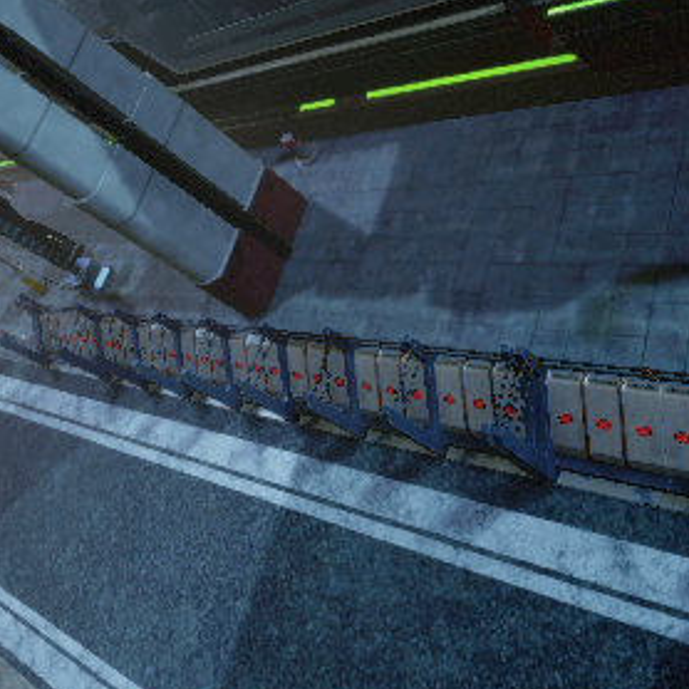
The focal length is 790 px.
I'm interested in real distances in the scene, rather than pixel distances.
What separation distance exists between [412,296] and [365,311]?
768 millimetres

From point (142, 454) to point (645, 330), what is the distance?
7925mm

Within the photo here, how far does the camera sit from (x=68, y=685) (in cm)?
1202

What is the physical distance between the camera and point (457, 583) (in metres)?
9.18

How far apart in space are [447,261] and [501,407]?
2.63m

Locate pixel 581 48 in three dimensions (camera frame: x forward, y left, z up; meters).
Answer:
(10.04, -2.93, 3.77)

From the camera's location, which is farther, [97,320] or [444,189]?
[97,320]

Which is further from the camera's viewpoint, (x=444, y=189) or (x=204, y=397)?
(x=204, y=397)

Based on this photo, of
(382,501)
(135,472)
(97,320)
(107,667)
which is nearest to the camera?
(382,501)

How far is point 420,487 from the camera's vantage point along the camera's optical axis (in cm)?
987

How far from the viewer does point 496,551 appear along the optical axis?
9052 mm

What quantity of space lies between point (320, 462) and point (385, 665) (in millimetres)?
2569

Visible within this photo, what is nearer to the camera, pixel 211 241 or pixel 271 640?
pixel 271 640

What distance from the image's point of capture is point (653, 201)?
31.3ft

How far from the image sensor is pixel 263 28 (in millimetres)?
12235

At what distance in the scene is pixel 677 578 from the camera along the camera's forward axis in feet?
26.3

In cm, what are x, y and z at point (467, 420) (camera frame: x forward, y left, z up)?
(937, -130, -77)

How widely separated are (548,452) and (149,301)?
856 cm

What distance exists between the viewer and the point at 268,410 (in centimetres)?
1098

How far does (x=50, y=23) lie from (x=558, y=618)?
8807 mm

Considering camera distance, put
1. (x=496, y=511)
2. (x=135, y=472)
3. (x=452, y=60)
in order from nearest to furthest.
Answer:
(x=496, y=511) < (x=452, y=60) < (x=135, y=472)

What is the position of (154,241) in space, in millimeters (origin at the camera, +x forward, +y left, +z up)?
(10939, 2728, 1490)

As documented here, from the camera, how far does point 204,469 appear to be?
12.1 m
